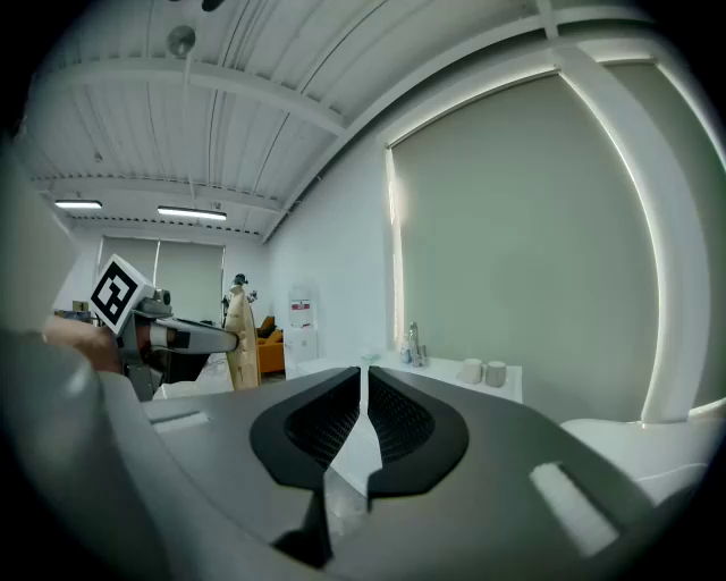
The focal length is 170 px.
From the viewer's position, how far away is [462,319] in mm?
867

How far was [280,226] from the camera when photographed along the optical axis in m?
3.158

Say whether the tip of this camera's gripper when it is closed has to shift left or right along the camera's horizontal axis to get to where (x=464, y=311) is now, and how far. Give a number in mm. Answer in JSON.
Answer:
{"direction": "right", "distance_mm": 556}

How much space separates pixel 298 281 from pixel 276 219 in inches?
63.44

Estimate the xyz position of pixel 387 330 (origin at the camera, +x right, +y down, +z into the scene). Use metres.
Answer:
(0.145, 0.291, 1.077)

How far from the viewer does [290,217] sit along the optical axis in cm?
271.0

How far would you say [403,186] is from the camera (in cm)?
119.9

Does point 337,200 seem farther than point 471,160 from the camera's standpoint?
Yes

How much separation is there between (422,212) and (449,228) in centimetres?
23.6

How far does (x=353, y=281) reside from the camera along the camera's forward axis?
4.383 feet

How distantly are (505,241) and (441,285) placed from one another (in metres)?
0.425

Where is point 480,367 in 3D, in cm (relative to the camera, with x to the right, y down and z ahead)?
(50.0, 35.3, 61.9)

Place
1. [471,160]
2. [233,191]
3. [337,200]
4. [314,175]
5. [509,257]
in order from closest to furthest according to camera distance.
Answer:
[509,257] → [471,160] → [337,200] → [314,175] → [233,191]

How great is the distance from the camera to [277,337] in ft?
6.594

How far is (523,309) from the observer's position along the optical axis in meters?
0.645

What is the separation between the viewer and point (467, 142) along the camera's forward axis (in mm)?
813

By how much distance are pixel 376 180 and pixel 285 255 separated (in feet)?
6.957

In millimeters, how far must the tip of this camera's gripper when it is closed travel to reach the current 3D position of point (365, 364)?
953

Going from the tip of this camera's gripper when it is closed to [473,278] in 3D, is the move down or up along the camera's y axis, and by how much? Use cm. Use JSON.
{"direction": "up", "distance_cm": 9.1}

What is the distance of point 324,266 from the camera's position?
1685 mm

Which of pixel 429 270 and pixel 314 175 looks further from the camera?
pixel 314 175

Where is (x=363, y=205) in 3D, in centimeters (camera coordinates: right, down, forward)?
(-1.0, -63.5, 129.5)

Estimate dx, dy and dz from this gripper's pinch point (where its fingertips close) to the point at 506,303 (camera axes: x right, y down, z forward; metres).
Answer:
(0.708, 0.036, 0.600)

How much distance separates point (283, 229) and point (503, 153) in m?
3.325

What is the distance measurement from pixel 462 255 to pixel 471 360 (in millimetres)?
555

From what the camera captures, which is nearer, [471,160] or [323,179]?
[471,160]

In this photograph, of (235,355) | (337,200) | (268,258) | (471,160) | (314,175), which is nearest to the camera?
(235,355)
